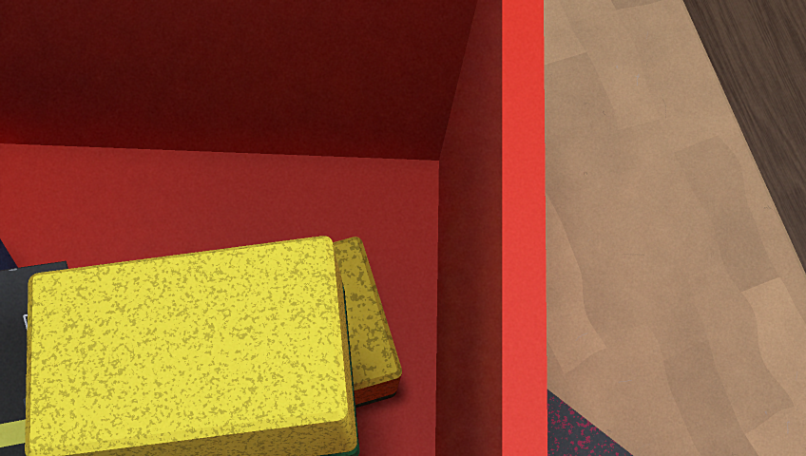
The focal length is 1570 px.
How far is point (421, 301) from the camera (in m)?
0.631
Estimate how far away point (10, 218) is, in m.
0.632
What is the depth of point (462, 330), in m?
0.517
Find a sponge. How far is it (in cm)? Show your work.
Position in the image: (193, 355)
Edges: (27, 345), (349, 345)
Apparent span = 349 - 27 = 322 px
Real span ~ 9.1 cm
Distance from the camera = focal length * real span / apparent span = 1570 * 9.1 / 322 = 44.4 cm
